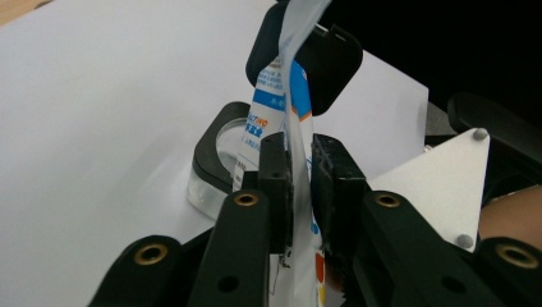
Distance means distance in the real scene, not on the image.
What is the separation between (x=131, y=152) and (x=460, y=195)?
25.8cm

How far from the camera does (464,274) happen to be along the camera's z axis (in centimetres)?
5.0

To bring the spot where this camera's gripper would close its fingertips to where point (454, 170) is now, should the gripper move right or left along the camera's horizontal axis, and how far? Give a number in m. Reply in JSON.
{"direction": "right", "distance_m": 0.074}

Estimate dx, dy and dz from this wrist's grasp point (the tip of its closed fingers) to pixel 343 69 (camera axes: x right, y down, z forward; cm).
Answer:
(4.1, -6.1, 8.3)

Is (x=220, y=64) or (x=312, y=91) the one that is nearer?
(x=312, y=91)

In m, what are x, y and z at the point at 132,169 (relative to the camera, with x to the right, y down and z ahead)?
(-0.127, 0.014, 0.254)

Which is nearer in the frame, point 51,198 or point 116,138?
point 51,198

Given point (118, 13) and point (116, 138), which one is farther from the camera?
point (118, 13)

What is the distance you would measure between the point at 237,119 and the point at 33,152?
177 mm

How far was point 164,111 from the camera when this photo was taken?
11.62 inches

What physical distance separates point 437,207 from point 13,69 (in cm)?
36.6

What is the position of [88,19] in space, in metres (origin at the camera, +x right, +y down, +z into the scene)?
(-0.214, -0.157, 0.323)

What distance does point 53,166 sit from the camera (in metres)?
0.234

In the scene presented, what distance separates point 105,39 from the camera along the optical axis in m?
0.317

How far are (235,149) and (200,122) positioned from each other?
0.353 ft

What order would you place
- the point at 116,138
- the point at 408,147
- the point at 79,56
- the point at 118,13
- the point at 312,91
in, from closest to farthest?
the point at 312,91
the point at 116,138
the point at 79,56
the point at 118,13
the point at 408,147

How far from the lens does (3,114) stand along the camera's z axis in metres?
0.242

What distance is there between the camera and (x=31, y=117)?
248 millimetres

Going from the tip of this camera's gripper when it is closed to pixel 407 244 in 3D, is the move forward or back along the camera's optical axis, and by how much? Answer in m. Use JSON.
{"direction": "back", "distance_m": 0.055}

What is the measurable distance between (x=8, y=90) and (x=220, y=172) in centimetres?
22.7

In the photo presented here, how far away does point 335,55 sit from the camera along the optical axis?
0.191 m

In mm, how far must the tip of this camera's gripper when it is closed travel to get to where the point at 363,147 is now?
278

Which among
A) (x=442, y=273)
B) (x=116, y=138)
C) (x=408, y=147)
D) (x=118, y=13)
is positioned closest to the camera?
(x=442, y=273)

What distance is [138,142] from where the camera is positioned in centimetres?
26.9

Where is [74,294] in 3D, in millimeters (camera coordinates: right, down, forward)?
(-140, 101, 197)

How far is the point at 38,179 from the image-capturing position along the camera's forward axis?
0.740ft

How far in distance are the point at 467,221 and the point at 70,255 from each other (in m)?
0.254
